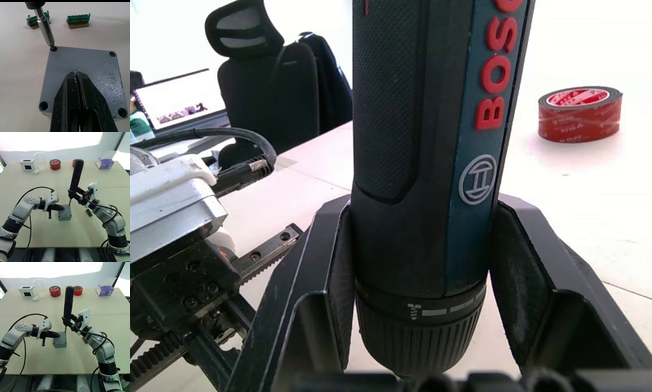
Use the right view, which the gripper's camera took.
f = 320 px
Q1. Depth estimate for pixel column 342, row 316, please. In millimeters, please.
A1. About 68 mm.

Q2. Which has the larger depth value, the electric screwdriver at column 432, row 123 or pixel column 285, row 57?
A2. Pixel column 285, row 57.

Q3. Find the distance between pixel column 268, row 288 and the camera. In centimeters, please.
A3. About 6.1 cm.

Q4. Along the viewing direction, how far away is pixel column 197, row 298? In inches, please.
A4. About 5.2 in.

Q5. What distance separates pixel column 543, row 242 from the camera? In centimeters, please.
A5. About 6.6 cm.

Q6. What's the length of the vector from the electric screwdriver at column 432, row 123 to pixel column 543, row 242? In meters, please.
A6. About 0.034 m.

